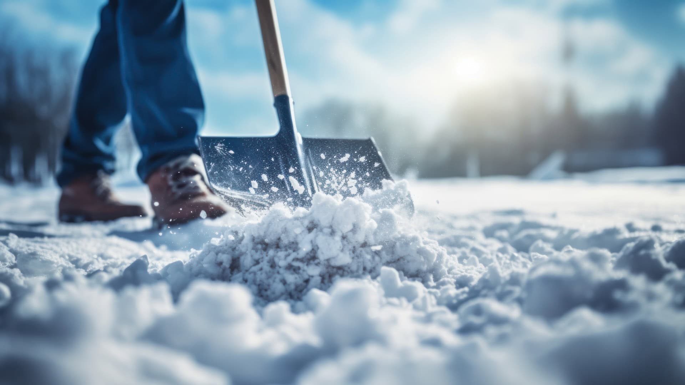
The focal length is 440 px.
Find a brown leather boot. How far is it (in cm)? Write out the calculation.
Location: (93, 201)
Edge pixels: (60, 197), (145, 209)
Size in pixels = √((145 - 60)² + (209 - 197)²) = 86 px
Real size ≈ 27.0 cm
Depth = focal length · real size / size in pixels = 440 · 27.0 / 86 = 138.1 cm
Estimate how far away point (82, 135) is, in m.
1.372
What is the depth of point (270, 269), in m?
0.630
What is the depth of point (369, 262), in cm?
64.5
